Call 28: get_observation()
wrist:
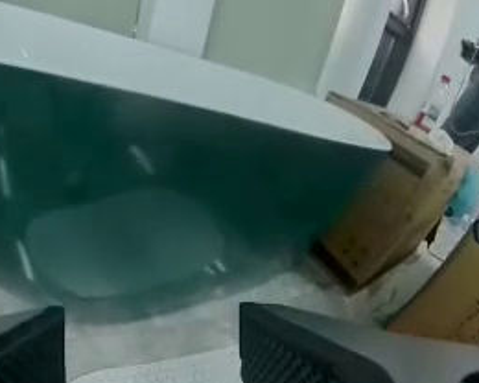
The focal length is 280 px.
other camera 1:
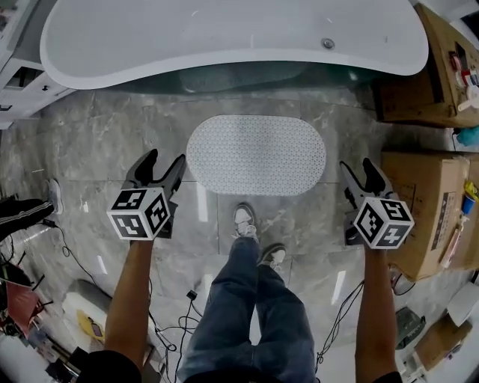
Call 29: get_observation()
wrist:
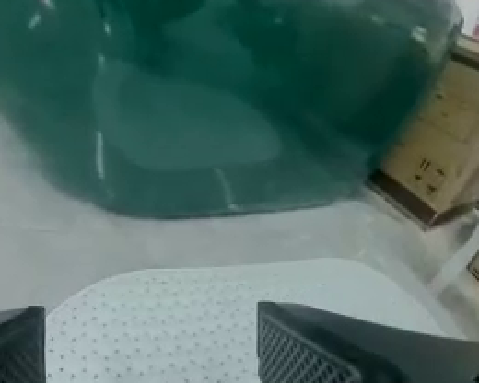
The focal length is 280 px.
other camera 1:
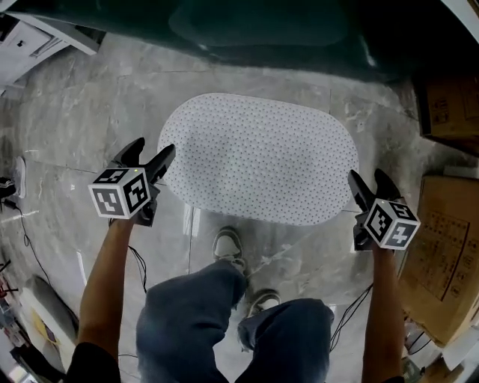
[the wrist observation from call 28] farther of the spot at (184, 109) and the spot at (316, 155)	The spot at (316, 155)
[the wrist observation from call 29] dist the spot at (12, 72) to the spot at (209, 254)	38.2 centimeters
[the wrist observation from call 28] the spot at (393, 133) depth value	85.9 centimeters
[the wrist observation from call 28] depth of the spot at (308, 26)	129.3 centimeters
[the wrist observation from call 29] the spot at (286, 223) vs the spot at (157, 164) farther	The spot at (286, 223)
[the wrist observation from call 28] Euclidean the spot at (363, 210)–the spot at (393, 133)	25.9 centimeters
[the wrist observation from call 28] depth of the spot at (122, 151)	24.3 centimeters
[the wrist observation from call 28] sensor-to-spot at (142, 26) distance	83.3 centimeters
